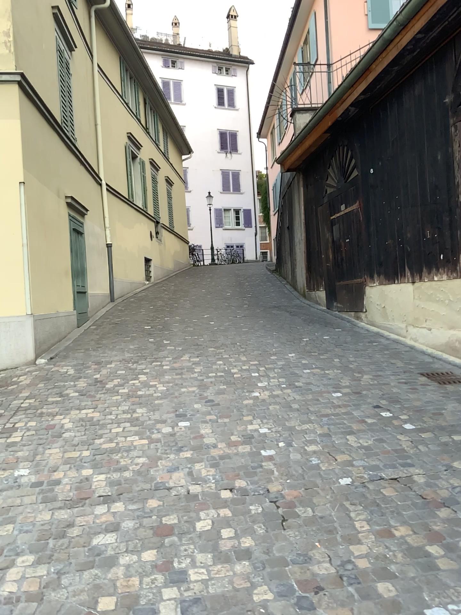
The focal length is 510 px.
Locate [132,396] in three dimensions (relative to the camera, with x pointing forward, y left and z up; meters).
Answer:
(4.98, 0.97, -0.88)

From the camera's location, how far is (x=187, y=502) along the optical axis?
9.61ft

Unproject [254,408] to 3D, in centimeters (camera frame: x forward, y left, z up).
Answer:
(457, -21, -92)

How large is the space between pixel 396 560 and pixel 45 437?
2729 millimetres

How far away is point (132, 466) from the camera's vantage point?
11.2 feet

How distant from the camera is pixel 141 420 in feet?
14.2

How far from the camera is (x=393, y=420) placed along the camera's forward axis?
162 inches

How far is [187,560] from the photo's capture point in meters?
2.39

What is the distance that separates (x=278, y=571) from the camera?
229 centimetres

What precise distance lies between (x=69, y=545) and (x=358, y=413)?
259cm

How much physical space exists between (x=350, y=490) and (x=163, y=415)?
6.30 feet

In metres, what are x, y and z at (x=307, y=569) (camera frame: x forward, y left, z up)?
(2.30, -0.34, -1.18)

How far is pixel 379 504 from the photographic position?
9.32 feet

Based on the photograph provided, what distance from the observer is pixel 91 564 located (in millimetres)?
2385

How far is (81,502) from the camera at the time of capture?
9.73ft
